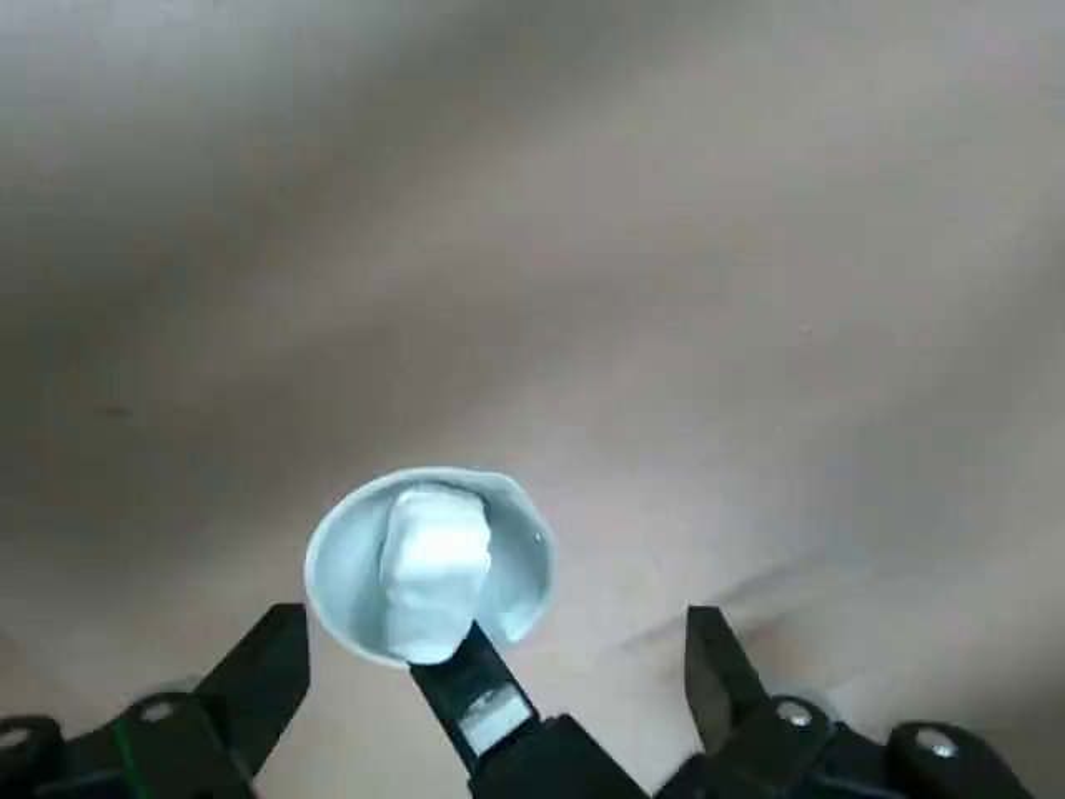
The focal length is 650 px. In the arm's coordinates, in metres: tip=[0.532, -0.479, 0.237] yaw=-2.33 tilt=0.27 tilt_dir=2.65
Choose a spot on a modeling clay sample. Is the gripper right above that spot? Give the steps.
Modeling clay sample: at (435, 568)
Going straight down, the gripper lands at: (499, 489)
Error right in the picture ≈ -0.019 m
Error up in the picture ≈ -0.013 m
Picture right, in the arm's axes = (cos(yaw), sin(yaw)) = (cos(-2.33), sin(-2.33)) = (-0.688, -0.725)
Picture up, in the arm's axes = (-sin(yaw), cos(yaw)) = (0.725, -0.688)
Move = error right * picture right + error up * picture up = -0.019 * (-0.688, -0.725) + (-0.013) * (0.725, -0.688) = (0.004, 0.023) m
Goal = tip + move = (0.532, -0.479) + (0.004, 0.023) = (0.536, -0.456) m
Length of the move = sqrt(0.004^2 + 0.023^2) = 0.023 m
Lined up (within 0.02 m)? 0.023 >= 0.02, so no
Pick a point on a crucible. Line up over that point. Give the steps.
Crucible: at (341, 575)
Going straight down, the gripper lands at: (499, 489)
Error right in the picture ≈ -0.049 m
Error up in the picture ≈ -0.019 m
Picture right, in the arm's axes = (cos(yaw), sin(yaw)) = (cos(-2.33), sin(-2.33)) = (-0.688, -0.725)
Picture up, in the arm's axes = (-sin(yaw), cos(yaw)) = (0.725, -0.688)
Move = error right * picture right + error up * picture up = -0.049 * (-0.688, -0.725) + (-0.019) * (0.725, -0.688) = (0.020, 0.049) m
Goal = tip + move = (0.532, -0.479) + (0.020, 0.049) = (0.552, -0.430) m
Length of the move = sqrt(0.020^2 + 0.049^2) = 0.053 m
Lined up already (within 0.02 m)? 0.053 >= 0.02, so no
